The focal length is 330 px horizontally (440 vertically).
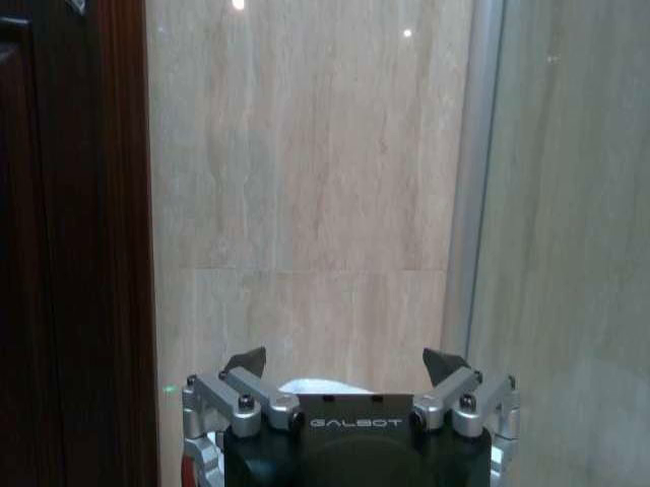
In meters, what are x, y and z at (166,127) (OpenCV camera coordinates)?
(-0.227, -0.129, 0.459)

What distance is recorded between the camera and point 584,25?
0.434 metres

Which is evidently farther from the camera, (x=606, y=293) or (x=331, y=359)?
(x=331, y=359)

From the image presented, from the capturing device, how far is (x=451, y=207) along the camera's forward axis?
566 mm

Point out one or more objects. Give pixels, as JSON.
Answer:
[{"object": "towel", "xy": [317, 386]}]

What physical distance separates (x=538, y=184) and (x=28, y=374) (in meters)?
0.871

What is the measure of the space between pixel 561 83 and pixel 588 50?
0.042 meters

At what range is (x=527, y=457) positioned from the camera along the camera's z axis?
50.7 cm

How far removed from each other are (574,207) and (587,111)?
0.309 ft

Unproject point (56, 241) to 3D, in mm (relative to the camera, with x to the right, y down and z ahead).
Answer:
(-450, -10, 541)

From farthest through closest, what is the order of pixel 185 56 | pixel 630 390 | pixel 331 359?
pixel 331 359 > pixel 185 56 > pixel 630 390

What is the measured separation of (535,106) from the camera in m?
0.505

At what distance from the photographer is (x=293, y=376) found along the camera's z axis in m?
0.549

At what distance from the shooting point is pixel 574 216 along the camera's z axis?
441 millimetres

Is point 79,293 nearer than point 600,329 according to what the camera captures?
No

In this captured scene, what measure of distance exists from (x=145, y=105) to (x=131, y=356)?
270 mm

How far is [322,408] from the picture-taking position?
0.139m

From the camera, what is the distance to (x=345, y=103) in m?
0.506
